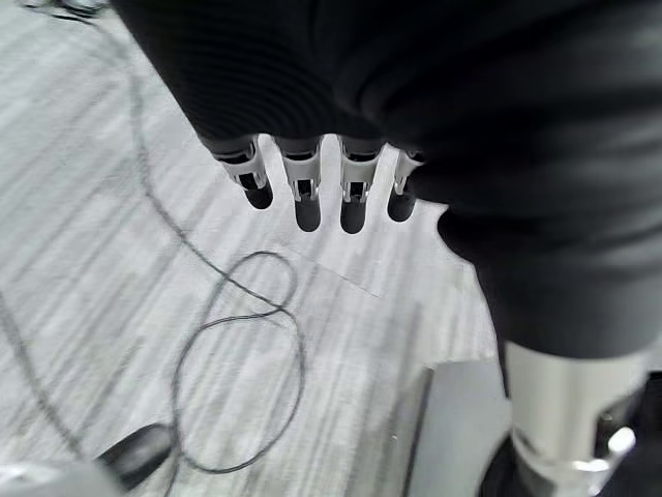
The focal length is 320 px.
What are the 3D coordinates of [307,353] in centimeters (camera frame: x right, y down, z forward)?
(-5.9, 17.1, 63.2)

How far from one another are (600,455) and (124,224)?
673 mm

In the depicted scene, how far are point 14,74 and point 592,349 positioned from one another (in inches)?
35.31

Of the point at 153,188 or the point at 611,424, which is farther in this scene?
the point at 153,188

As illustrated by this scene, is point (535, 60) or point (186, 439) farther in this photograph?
point (186, 439)

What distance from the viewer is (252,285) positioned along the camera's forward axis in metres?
0.633

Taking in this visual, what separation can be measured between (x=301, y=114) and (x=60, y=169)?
69.4cm

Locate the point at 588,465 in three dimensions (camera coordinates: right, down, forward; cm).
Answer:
(8.6, 6.8, 11.0)

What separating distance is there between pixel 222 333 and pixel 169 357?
9.0 centimetres

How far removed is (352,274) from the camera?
0.734 meters

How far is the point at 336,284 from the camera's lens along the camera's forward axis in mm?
711

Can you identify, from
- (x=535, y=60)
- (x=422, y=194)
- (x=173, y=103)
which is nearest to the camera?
(x=535, y=60)

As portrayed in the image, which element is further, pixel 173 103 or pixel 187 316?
pixel 173 103

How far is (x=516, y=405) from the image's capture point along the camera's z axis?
103 millimetres

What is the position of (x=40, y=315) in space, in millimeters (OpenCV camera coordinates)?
(-445, 74, 487)

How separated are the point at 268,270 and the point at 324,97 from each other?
0.606 metres

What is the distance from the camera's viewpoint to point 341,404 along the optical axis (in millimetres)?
628

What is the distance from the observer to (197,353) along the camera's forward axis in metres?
0.553

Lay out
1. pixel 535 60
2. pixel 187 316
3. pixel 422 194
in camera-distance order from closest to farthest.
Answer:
pixel 535 60
pixel 422 194
pixel 187 316

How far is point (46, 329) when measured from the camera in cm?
48.4

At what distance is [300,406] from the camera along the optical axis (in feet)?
1.949

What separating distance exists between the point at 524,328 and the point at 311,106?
0.207 feet

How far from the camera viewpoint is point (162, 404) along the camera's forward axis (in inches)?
20.12
